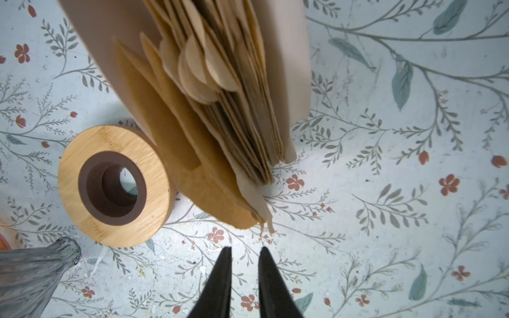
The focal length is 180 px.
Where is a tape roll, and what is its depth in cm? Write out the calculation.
Pixel: (117, 217)
Edges: (82, 132), (146, 240)
Apparent span = sqrt((146 - 82)**2 + (240 - 132)**2) = 126 px
Actual span ~ 9.9 cm
Distance = focal length * actual span / apparent span = 180 * 9.9 / 126 = 14.1 cm
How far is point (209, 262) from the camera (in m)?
0.18
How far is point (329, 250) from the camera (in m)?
0.17
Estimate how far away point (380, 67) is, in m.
0.14
